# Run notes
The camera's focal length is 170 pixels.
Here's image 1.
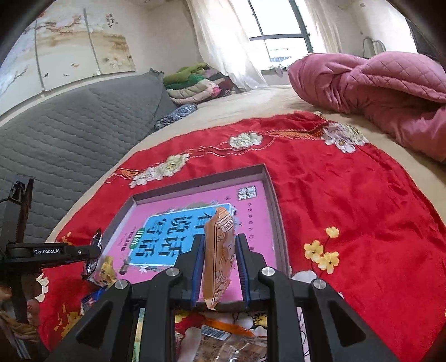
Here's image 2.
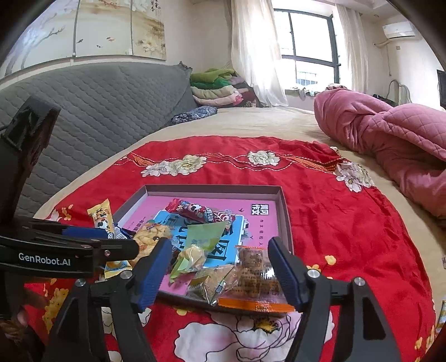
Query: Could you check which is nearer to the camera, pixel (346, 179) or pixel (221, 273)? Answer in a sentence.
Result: That would be pixel (221, 273).
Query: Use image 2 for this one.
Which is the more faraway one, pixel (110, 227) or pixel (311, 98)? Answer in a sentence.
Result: I'd go with pixel (311, 98).
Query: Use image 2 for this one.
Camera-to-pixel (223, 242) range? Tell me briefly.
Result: Approximately 9.7 in.
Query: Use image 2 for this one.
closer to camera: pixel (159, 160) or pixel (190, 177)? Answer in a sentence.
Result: The closer one is pixel (190, 177).
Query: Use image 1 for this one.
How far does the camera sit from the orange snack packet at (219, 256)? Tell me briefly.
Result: Roughly 4.3 in.
